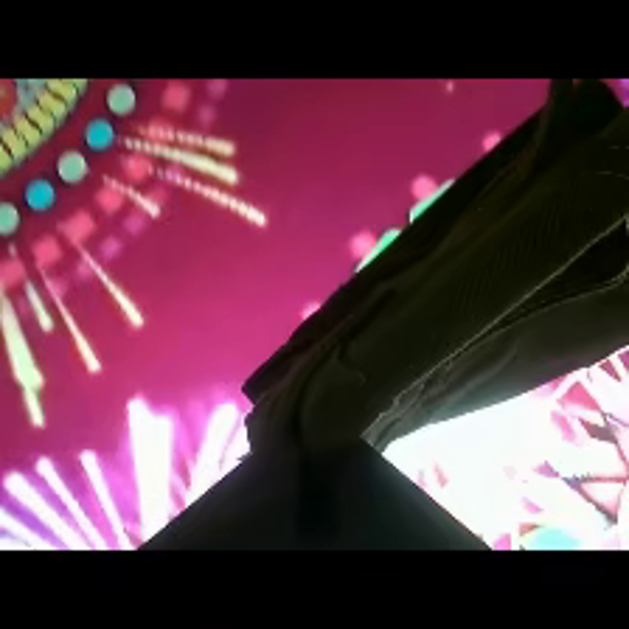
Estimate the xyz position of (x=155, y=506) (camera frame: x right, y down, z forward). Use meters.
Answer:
(-0.092, 0.122, 0.451)

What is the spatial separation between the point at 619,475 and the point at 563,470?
33 mm

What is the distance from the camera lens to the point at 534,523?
1.385 ft

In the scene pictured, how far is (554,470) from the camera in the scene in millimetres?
427

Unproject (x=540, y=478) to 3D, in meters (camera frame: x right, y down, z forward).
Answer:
(0.157, 0.097, 0.427)

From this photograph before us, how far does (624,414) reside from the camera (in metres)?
0.43

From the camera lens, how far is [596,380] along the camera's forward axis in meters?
0.43

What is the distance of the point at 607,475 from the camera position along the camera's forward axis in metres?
0.42

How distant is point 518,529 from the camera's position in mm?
423

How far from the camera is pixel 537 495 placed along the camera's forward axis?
1.396 feet

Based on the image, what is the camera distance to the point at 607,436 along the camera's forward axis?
1.400 feet

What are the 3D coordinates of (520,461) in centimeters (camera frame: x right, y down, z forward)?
(14.6, 8.7, 43.1)

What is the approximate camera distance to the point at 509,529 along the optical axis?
1.390ft
